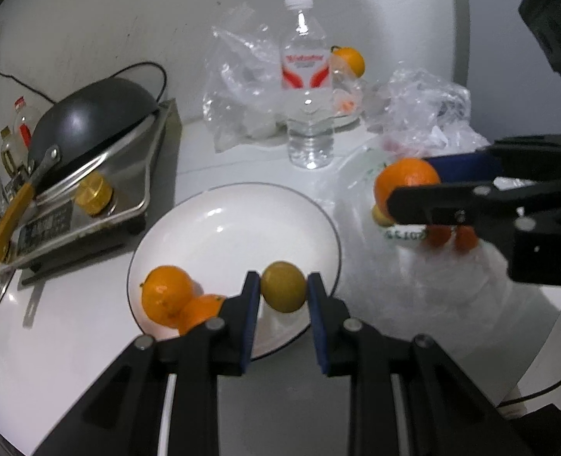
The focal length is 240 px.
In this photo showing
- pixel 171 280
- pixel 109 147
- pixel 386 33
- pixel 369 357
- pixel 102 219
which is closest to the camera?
pixel 369 357

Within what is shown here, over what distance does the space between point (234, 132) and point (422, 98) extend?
299mm

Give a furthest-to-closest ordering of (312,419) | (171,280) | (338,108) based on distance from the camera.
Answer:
(338,108) > (171,280) > (312,419)

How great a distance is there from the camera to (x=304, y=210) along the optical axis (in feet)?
0.695

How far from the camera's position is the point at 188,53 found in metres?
0.417

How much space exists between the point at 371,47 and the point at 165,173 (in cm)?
64.5

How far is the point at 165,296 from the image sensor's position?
13.7cm

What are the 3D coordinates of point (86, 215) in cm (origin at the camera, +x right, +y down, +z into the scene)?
(-19.6, -1.1, 18.0)

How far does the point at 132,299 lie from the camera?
0.501 feet

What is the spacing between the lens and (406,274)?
178 mm

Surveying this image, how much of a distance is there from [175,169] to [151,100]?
0.165m

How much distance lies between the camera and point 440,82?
0.737 feet

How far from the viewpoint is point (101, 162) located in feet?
0.753

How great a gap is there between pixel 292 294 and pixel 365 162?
0.668 feet

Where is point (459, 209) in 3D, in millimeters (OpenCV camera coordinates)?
(71, -7, 74)

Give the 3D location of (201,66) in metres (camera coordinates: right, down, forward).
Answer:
(-0.190, -0.388, 0.450)

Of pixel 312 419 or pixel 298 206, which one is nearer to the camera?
pixel 312 419

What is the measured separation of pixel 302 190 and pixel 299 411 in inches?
8.99

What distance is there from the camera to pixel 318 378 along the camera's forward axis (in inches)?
5.22

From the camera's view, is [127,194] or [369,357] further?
[127,194]

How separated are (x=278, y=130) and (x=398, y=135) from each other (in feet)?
0.674

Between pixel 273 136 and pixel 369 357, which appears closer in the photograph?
pixel 369 357

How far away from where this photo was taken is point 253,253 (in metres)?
0.209
